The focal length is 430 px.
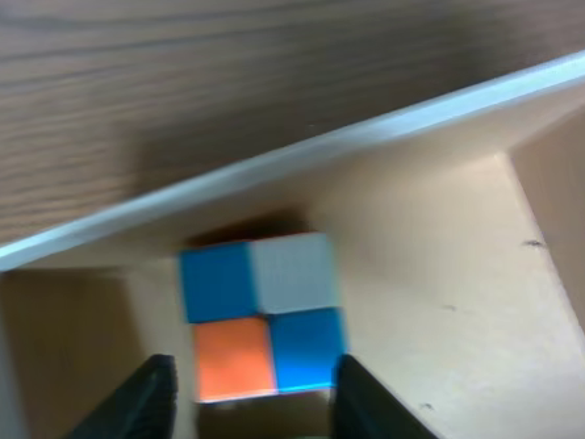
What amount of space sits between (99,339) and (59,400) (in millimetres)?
34

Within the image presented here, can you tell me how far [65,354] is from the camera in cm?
12.4

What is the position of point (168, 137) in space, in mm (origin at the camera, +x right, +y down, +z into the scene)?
(-59, -39, 200)

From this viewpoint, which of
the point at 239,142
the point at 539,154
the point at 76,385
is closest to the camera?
the point at 76,385

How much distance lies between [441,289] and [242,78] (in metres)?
0.133

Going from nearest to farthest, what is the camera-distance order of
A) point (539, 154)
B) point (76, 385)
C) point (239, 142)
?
1. point (76, 385)
2. point (539, 154)
3. point (239, 142)

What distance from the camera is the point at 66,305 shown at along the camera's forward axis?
0.438 ft

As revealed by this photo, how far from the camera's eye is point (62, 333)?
0.413 ft

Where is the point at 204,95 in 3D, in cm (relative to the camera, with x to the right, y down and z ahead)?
(-4.3, -6.0, 20.4)

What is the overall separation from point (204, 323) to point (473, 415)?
123 millimetres

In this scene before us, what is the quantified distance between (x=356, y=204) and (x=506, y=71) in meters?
0.095

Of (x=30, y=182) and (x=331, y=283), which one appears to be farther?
(x=30, y=182)

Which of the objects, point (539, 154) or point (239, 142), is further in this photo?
point (239, 142)

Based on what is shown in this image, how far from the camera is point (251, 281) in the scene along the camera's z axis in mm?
136

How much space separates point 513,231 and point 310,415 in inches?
4.63

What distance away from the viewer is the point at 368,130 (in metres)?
0.107

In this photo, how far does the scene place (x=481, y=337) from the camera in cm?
18.8

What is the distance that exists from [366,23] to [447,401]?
0.175 m

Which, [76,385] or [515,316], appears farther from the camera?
[515,316]

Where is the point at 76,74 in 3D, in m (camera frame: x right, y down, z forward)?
(-0.108, -0.073, 0.205)

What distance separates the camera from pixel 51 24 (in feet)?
0.684

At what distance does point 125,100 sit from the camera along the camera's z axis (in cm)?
20.3

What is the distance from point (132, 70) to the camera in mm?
206
